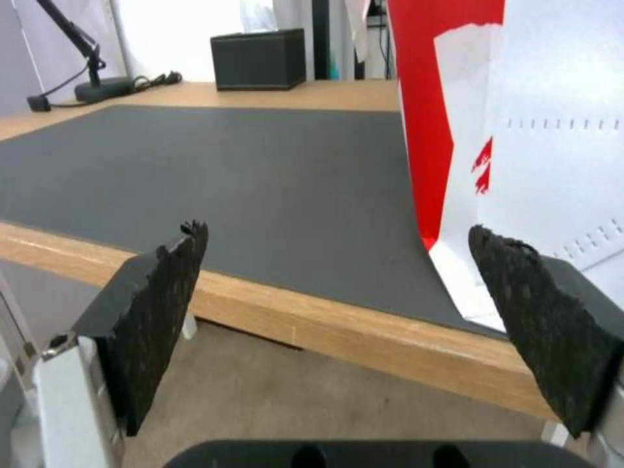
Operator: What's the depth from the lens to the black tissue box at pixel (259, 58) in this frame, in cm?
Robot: 72.3
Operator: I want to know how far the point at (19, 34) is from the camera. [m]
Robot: 1.024
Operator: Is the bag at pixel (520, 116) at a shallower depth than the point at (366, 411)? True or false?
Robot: True.
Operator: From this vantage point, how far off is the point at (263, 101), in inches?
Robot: 26.2
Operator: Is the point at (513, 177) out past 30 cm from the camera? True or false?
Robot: False.
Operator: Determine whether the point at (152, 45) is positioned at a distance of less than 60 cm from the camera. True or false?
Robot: False.
